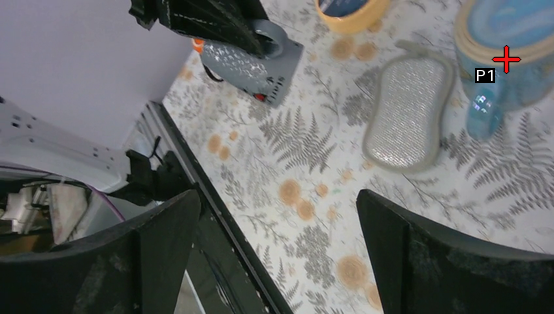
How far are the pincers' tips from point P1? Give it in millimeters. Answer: 211mm
